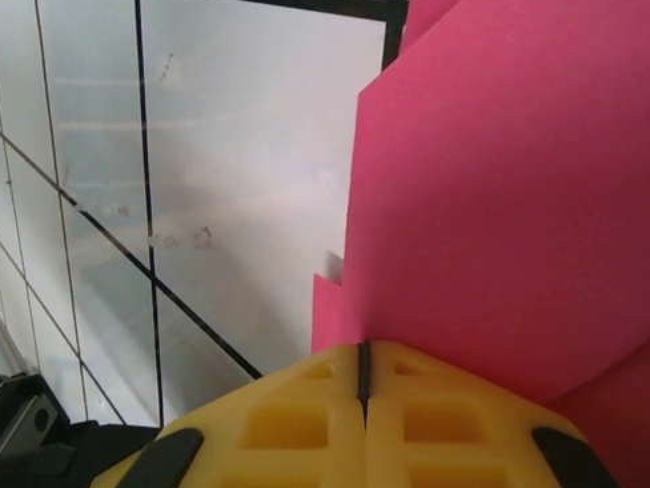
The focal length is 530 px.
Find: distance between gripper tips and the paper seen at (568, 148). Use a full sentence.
Measured at the fingertips, my distance to the paper seen at (568, 148) is 0.053 meters.
